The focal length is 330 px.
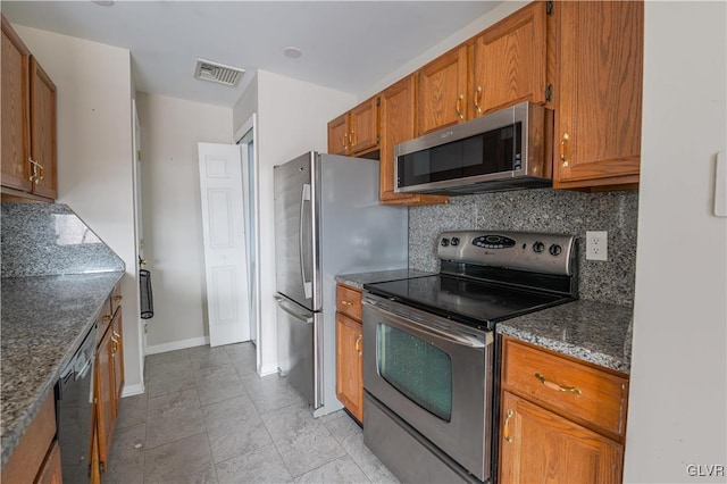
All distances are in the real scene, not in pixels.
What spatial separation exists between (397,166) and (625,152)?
1120 mm

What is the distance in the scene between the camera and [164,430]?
6.62ft

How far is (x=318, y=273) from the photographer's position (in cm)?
209

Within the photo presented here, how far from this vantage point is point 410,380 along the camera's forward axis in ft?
4.96

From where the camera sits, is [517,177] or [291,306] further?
[291,306]

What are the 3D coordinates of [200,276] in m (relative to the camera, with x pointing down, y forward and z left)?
(0.36, 3.43, 1.70)

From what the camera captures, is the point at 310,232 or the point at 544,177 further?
the point at 310,232

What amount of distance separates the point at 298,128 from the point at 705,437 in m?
2.88

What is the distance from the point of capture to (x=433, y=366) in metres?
1.38

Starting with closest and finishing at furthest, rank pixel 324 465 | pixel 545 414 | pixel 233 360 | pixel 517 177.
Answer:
pixel 545 414
pixel 517 177
pixel 324 465
pixel 233 360

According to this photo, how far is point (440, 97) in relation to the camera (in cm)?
176

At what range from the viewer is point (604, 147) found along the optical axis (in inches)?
44.6

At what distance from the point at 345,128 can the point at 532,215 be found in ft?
5.01

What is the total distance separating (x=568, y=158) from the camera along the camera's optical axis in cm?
124

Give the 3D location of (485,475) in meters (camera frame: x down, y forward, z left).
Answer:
(0.83, 1.17, -0.43)

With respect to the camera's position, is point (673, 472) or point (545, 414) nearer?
point (673, 472)

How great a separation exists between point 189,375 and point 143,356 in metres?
0.46

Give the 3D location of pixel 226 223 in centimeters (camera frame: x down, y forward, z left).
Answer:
(-19, 336, 140)

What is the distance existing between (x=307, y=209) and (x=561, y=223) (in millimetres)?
1412

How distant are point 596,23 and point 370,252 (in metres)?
1.60

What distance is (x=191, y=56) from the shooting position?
244cm

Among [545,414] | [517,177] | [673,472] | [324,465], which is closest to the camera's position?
[673,472]

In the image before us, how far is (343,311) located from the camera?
82.6 inches
